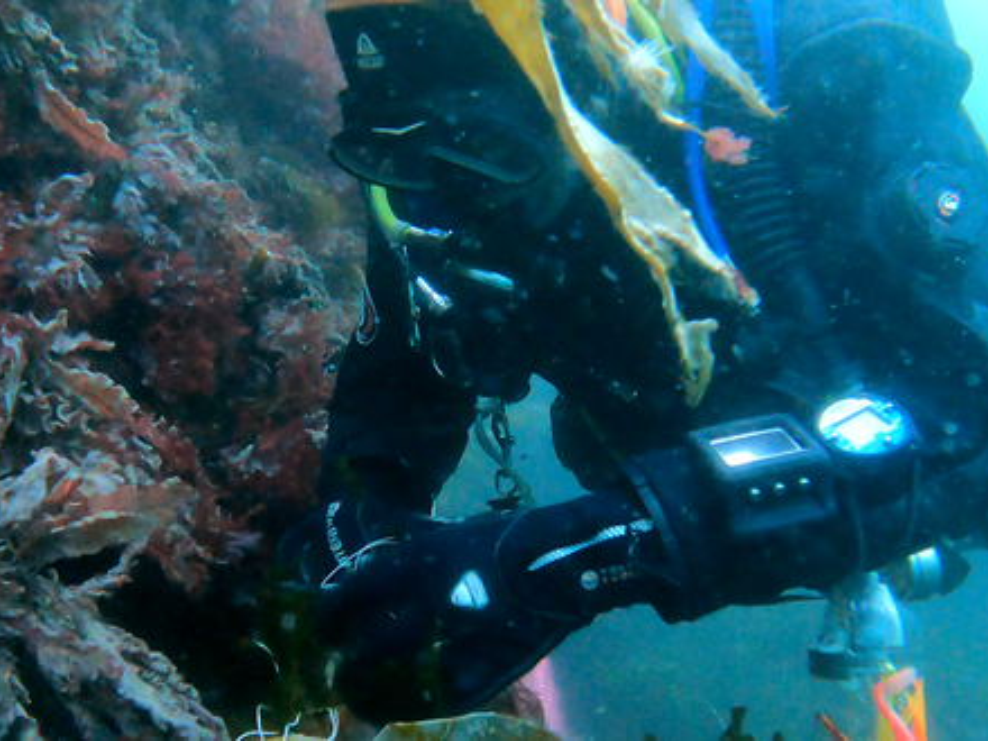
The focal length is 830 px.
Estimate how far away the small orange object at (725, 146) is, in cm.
57.7
